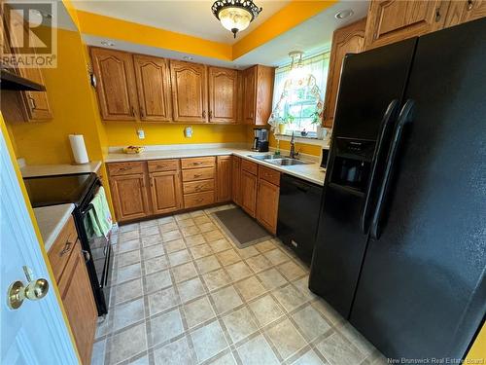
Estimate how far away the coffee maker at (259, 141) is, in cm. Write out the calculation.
Endpoints: (260, 127), (260, 152)
Real size: about 40.5 cm
Size in pixels = 152 - 127 = 25 px
Focal length: about 200 px
Distance from the camera = focal length * real size / size in pixels = 200 * 40.5 / 25 = 324.0 cm
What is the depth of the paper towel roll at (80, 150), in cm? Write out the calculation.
Endpoints: (75, 134), (82, 164)
Real size: about 31.4 cm
Size in pixels = sqrt((82 - 75)^2 + (164 - 134)^2) = 31 px
Distance from the camera = focal length * real size / size in pixels = 200 * 31.4 / 31 = 202.6 cm
